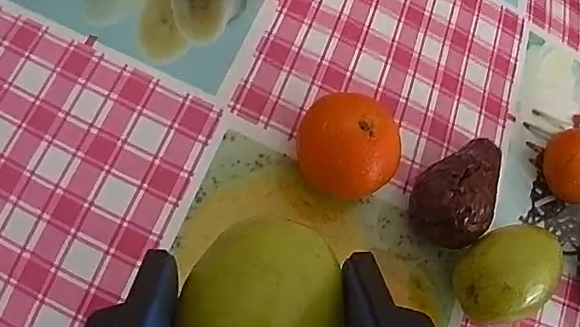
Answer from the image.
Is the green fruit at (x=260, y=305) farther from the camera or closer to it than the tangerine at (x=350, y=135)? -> closer
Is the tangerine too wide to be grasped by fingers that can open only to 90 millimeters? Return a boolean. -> false
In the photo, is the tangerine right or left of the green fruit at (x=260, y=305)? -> right
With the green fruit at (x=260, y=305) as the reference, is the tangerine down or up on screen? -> up
